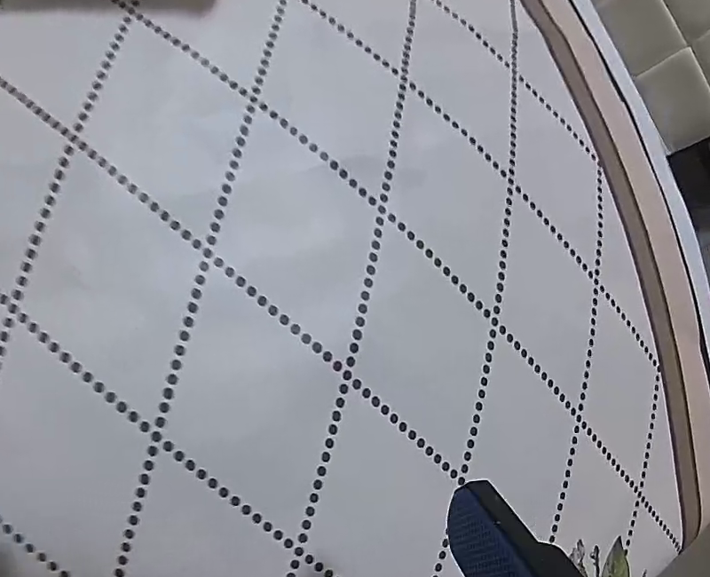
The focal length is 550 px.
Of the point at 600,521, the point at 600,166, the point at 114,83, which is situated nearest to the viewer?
the point at 114,83

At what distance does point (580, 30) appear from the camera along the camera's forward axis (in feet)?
0.921

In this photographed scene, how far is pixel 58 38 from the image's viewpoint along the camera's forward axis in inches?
6.75

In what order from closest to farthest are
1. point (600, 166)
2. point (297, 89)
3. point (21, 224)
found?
point (21, 224), point (297, 89), point (600, 166)

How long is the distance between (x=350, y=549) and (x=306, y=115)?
15.9cm

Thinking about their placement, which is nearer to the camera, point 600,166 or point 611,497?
point 611,497

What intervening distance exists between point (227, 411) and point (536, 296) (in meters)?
0.136

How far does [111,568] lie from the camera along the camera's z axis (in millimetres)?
146

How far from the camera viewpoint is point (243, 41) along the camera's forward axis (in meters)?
0.198

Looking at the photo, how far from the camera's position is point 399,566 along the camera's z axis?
0.183m

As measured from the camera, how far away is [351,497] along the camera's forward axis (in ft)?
0.592

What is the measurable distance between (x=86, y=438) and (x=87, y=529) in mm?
30

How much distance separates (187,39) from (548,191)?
0.168m

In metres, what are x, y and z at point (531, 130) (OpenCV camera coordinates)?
(0.086, -0.074, 0.244)

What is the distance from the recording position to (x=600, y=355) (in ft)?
0.774

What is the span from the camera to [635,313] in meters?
0.251

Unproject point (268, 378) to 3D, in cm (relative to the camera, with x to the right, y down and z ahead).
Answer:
(-2.8, 3.0, 17.7)

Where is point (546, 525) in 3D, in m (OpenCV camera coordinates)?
(0.087, 0.097, 0.210)

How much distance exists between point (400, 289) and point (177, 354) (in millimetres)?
83

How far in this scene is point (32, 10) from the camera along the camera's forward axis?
0.556 ft

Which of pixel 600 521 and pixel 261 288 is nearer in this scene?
pixel 261 288

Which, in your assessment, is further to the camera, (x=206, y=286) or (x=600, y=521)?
(x=600, y=521)

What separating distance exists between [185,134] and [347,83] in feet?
0.229
